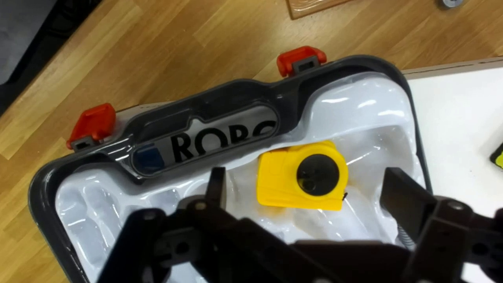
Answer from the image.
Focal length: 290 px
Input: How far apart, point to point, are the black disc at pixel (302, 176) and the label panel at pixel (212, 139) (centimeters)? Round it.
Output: 8
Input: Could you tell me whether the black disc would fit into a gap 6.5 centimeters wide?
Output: Yes
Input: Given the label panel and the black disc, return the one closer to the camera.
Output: black disc
